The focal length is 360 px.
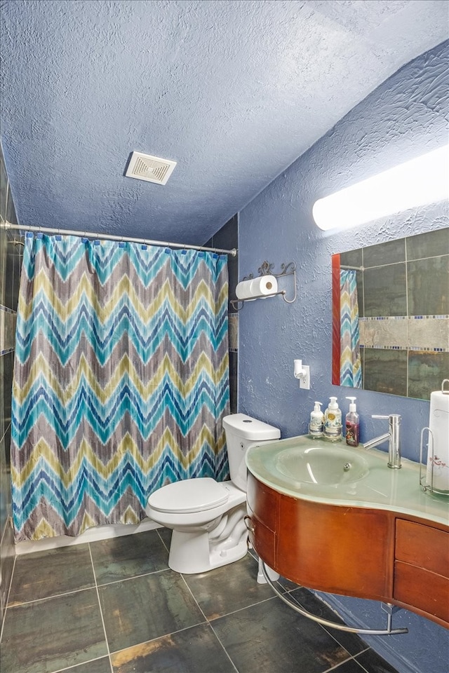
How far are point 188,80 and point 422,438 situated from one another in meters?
1.52

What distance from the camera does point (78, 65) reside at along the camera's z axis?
1.24 metres

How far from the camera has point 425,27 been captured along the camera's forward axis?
115cm

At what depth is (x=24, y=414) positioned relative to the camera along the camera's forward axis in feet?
6.84

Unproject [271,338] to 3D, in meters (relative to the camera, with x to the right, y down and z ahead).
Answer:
(0.28, 0.01, 2.13)

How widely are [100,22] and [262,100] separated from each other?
620 millimetres

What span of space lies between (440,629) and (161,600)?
1.19 meters

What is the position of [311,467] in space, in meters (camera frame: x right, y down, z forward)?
(0.35, 0.52, 1.45)

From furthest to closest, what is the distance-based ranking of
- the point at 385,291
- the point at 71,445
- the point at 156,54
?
the point at 71,445, the point at 385,291, the point at 156,54

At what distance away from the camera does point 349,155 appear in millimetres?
1577

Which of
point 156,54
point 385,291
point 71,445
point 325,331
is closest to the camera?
point 156,54

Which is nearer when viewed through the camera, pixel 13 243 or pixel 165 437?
pixel 13 243

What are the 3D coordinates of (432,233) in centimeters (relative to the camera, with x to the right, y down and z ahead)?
(71, -36, 125)

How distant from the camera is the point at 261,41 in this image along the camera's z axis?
1.17 m

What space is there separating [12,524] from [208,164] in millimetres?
2265

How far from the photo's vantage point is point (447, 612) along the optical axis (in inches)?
34.4

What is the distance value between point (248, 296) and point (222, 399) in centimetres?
81

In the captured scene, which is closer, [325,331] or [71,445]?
[325,331]

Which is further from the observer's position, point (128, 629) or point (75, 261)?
point (75, 261)

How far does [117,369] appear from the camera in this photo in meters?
2.29

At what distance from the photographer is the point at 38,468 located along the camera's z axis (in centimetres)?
210

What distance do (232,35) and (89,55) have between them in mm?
475

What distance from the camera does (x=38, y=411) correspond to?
6.89 feet
